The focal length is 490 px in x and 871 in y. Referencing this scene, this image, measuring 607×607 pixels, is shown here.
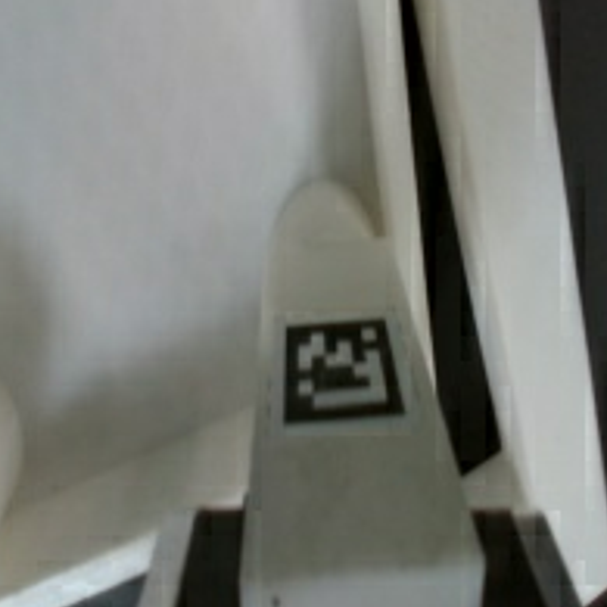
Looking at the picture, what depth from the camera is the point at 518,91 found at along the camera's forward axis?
115 mm

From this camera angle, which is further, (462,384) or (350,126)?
(462,384)

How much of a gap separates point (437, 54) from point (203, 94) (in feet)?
0.21

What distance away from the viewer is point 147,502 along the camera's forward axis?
137 mm

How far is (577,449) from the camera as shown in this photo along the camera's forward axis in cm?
14.0

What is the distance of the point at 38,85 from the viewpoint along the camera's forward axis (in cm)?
13.7

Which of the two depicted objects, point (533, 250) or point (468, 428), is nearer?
point (533, 250)

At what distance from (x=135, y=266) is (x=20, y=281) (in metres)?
0.03

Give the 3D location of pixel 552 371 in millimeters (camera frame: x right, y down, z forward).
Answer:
(68, 11, 133)

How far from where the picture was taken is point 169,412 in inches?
5.53

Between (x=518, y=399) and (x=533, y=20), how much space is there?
0.06 metres

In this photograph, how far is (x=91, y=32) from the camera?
0.442 ft

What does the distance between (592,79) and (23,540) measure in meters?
0.18

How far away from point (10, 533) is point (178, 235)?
0.07 meters

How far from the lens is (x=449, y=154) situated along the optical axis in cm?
12.4

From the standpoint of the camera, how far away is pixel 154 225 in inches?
5.04

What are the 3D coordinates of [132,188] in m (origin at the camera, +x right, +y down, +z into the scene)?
(-0.044, -0.017, 0.129)

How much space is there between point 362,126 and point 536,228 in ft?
0.15

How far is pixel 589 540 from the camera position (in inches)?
5.82

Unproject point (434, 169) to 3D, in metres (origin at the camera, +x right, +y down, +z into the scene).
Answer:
(0.039, -0.023, 0.146)

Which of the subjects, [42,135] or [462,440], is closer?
[42,135]
